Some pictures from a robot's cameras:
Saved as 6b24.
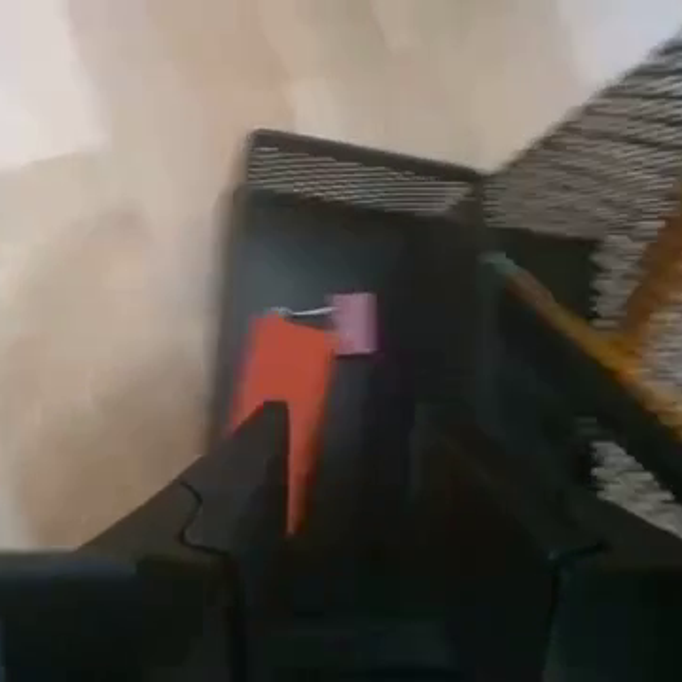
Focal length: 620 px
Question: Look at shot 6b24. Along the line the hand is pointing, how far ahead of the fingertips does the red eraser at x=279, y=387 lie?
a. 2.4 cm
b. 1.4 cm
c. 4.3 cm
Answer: a. 2.4 cm

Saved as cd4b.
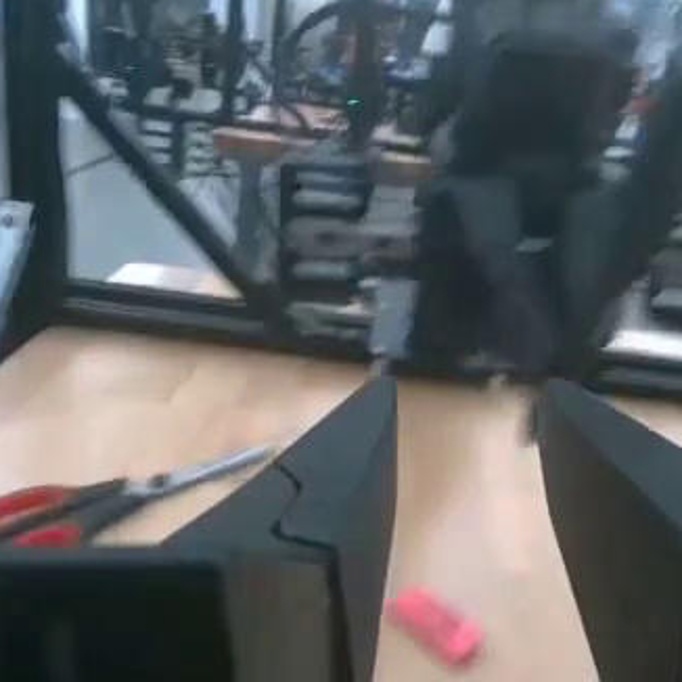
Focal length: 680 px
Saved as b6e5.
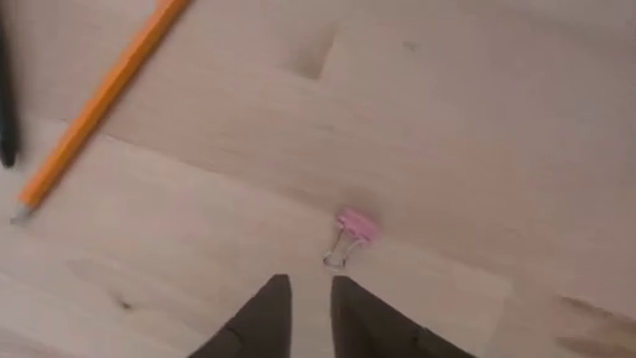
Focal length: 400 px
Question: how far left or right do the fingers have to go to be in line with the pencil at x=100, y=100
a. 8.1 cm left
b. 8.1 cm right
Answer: a. 8.1 cm left

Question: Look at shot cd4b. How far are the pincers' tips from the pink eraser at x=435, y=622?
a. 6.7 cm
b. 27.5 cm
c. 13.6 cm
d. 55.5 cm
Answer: b. 27.5 cm

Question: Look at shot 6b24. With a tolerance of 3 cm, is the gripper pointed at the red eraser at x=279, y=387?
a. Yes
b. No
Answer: a. Yes

